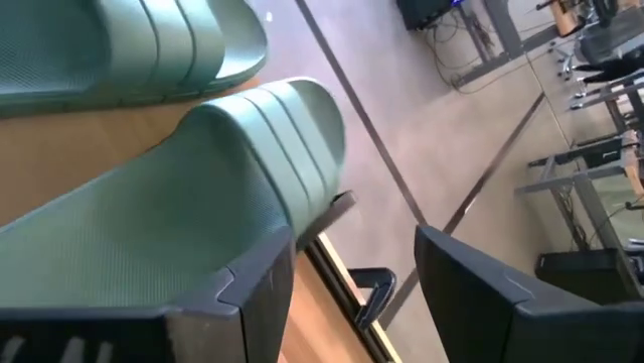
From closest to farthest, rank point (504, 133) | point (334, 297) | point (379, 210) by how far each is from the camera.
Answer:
point (334, 297) → point (379, 210) → point (504, 133)

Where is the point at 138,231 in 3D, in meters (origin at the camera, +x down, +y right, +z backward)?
(0.026, -0.101, -0.172)

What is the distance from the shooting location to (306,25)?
1.865 m

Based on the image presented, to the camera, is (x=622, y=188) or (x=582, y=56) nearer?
(x=622, y=188)

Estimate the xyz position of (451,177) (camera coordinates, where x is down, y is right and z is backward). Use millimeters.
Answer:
(-32, 889, -2354)

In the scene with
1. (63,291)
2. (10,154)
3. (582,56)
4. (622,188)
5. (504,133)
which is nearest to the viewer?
(63,291)

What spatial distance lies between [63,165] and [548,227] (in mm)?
3712

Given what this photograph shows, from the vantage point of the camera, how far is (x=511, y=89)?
140.52 inches

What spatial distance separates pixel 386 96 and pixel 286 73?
0.767 m

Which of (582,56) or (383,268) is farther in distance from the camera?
(582,56)

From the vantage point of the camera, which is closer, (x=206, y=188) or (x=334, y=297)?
(x=206, y=188)

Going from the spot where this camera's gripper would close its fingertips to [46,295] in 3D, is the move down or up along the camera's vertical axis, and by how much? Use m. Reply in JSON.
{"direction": "down", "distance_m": 0.031}

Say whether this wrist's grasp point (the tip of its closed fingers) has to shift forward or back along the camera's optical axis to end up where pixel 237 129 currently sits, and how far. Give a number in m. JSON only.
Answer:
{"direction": "forward", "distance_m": 0.078}

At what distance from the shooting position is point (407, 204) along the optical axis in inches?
77.49

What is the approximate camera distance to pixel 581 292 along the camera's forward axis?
257.3 centimetres

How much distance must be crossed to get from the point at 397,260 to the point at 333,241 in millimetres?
458

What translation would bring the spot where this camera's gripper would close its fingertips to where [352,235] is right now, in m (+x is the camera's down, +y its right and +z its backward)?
(0.247, 0.113, -1.532)

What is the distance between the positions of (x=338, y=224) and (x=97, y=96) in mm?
1459

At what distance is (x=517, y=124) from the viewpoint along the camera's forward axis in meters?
3.404

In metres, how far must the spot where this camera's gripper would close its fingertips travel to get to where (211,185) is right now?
0.125

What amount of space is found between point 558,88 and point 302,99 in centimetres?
533.2

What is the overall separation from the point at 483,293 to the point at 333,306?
0.400 metres

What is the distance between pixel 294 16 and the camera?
182.3cm

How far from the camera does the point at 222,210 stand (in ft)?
0.661

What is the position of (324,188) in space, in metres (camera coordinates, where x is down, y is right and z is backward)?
(0.004, -0.002, -0.229)

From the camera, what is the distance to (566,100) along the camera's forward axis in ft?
14.554

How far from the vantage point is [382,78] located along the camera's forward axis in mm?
2173
